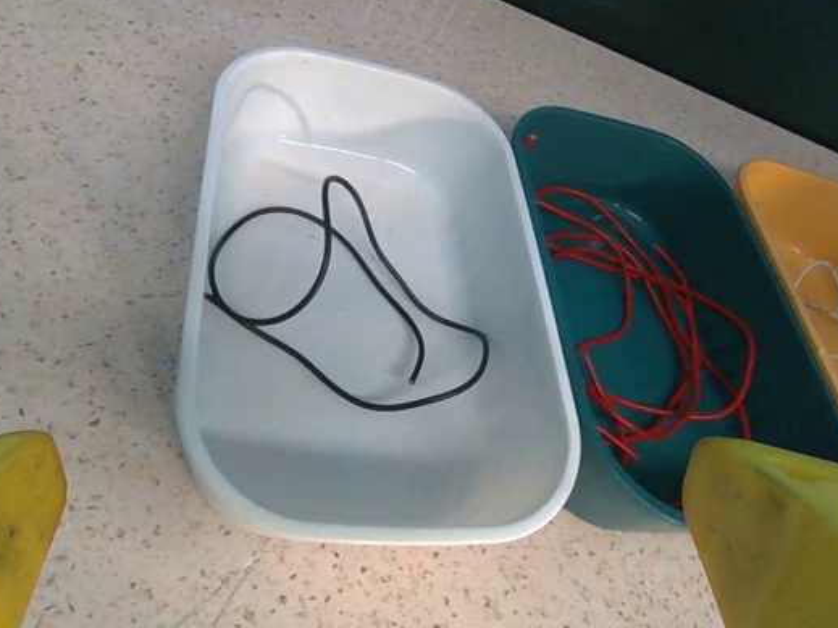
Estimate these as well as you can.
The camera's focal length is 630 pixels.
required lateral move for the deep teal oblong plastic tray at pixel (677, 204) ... right
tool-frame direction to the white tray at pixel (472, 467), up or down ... down
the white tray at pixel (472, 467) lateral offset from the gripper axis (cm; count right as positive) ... 4.8
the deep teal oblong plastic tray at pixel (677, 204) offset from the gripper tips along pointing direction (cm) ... 32.7
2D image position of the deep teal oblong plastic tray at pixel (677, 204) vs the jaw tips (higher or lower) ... higher
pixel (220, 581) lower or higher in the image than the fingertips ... lower
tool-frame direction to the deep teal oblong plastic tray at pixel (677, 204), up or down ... down
